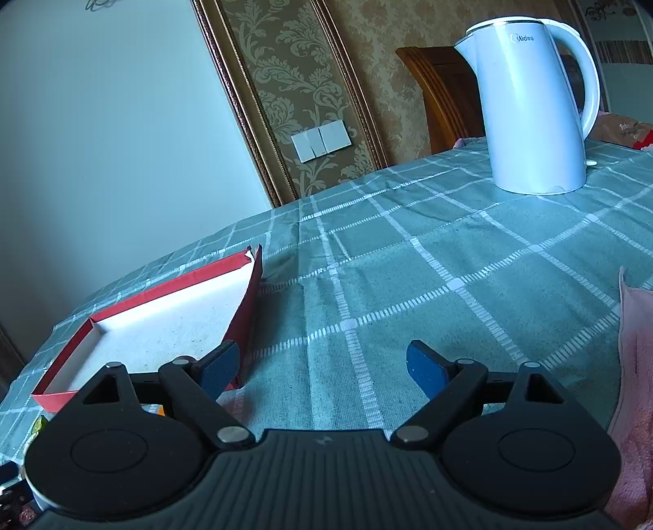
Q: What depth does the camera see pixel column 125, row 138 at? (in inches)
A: 28.3 inches
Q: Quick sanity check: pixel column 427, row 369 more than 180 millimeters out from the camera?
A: No
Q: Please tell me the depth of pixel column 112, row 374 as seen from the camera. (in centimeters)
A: 7.3 centimeters
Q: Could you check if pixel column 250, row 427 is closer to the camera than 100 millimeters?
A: No
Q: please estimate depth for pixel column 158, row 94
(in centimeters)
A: 70.6 centimeters
